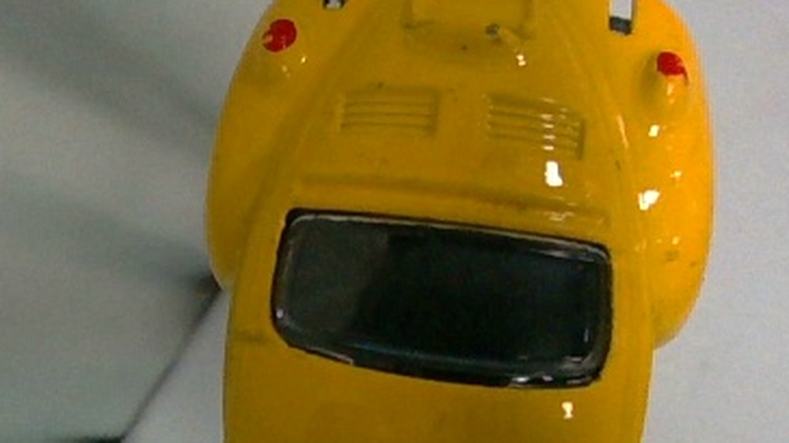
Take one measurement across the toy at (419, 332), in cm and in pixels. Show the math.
Real size ≈ 3.6 cm
Endpoints: (231, 313), (652, 356)
Size in the image = sqrt((652 - 231)^2 + (356 - 313)^2) = 423 px
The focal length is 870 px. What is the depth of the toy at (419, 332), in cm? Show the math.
Depth = focal length * real size / size in the image = 870 * 3.6 / 423 = 7.4 cm
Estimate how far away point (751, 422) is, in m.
0.285
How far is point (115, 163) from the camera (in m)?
0.244
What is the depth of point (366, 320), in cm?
7.1
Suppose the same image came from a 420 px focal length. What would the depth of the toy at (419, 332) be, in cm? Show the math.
Depth = focal length * real size / size in the image = 420 * 3.6 / 423 = 3.6 cm
